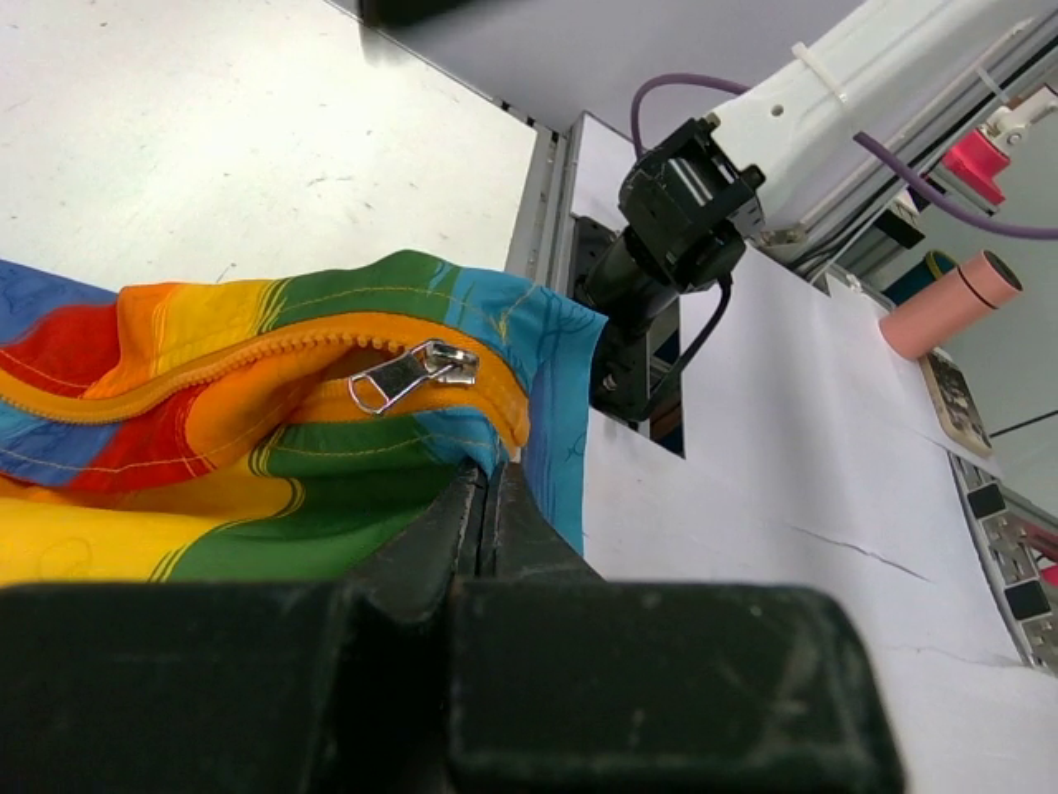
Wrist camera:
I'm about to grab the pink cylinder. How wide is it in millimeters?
63 millimeters

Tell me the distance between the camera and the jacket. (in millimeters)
175 millimeters

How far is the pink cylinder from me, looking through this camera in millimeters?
737 millimeters

